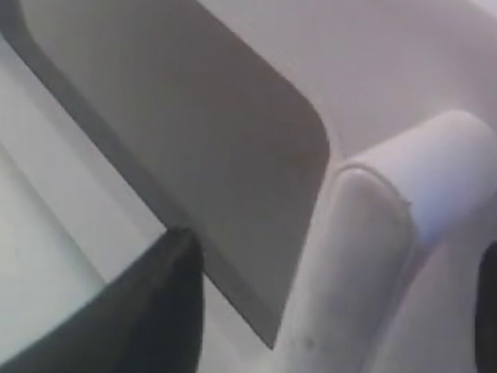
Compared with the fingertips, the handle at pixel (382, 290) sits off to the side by 0.7 centimeters right.
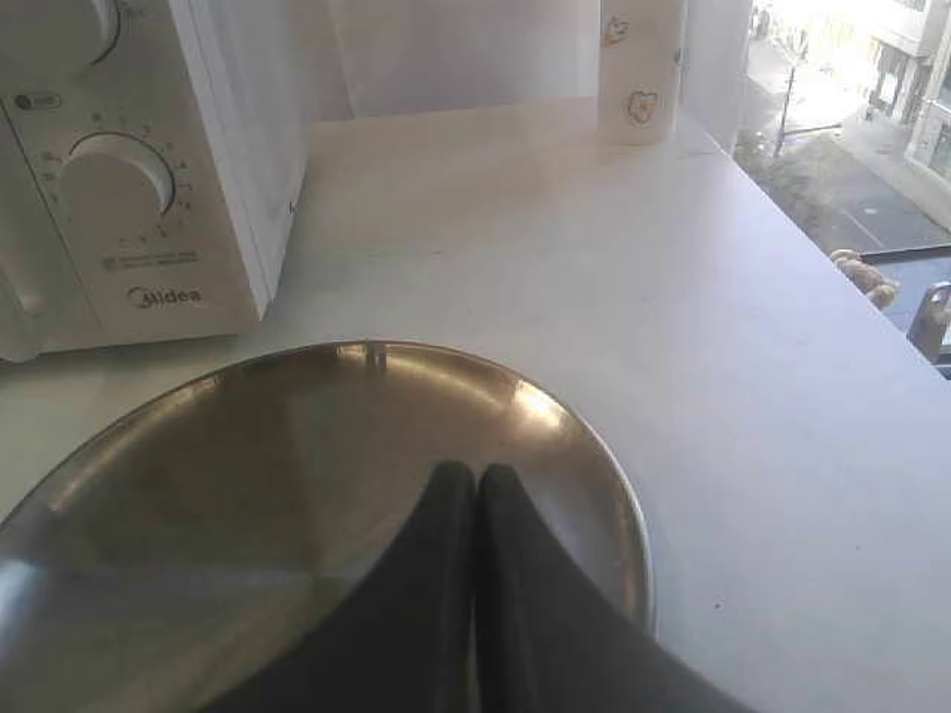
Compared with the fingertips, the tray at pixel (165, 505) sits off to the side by 12.7 centimeters left.
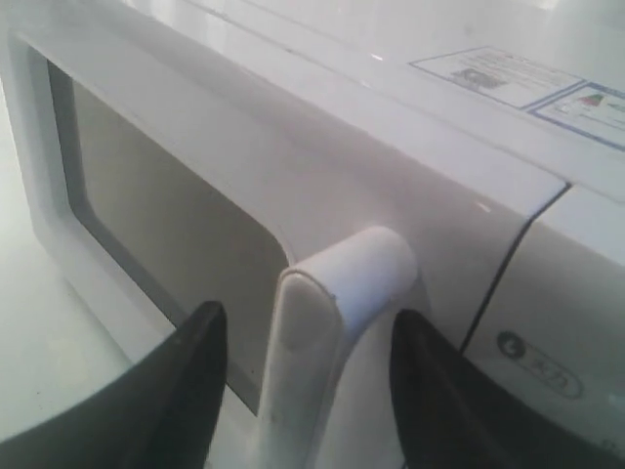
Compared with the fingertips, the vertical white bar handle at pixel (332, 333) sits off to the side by 0.5 centimeters right.
